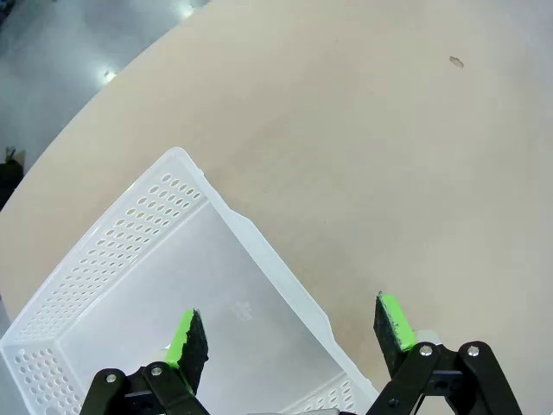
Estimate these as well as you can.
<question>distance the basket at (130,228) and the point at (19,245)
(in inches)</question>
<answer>I get 8.8 inches.</answer>
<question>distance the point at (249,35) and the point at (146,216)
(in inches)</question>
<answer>I get 7.9 inches.</answer>
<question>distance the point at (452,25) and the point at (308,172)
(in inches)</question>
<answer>I get 8.9 inches.</answer>
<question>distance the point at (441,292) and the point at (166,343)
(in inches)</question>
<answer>I get 9.3 inches.</answer>
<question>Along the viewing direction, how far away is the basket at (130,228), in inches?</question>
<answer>Somewhere near 8.7 inches.</answer>
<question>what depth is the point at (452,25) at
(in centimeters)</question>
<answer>The depth is 24.7 centimeters.</answer>
